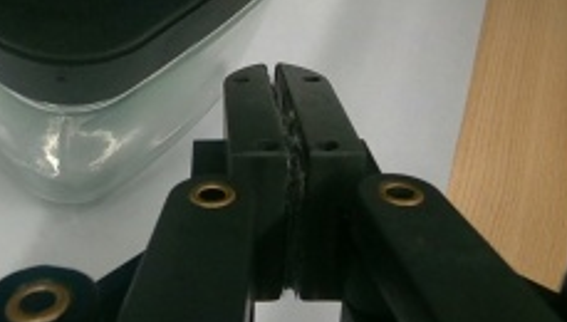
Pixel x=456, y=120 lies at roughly 0.20 meters from the camera.
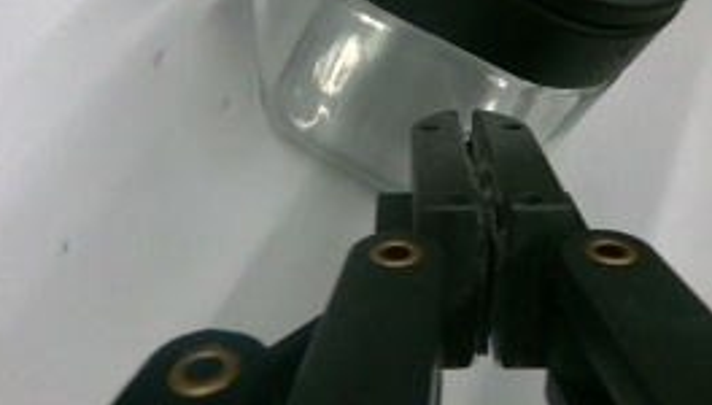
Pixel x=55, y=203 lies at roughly 0.14 meters from the camera.
